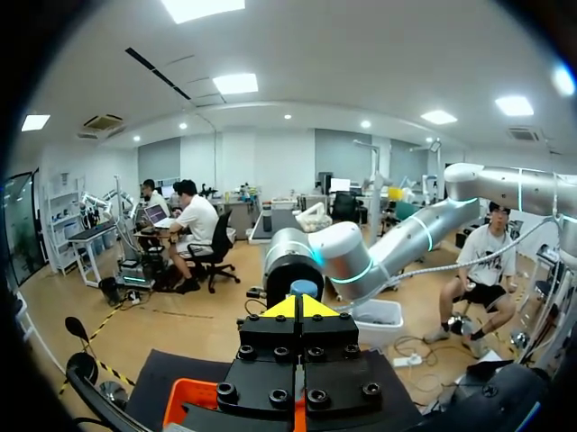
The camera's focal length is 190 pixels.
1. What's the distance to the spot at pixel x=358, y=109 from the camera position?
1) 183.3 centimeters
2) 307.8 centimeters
2
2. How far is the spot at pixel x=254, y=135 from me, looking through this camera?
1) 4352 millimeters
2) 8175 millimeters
1
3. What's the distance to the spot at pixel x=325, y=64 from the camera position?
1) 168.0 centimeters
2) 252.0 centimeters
1
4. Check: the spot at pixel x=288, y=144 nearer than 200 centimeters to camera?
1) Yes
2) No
2
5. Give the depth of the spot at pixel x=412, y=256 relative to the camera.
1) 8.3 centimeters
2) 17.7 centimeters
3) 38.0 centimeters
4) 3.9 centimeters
3
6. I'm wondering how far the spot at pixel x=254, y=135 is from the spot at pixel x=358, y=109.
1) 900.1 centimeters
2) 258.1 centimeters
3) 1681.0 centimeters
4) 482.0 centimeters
2
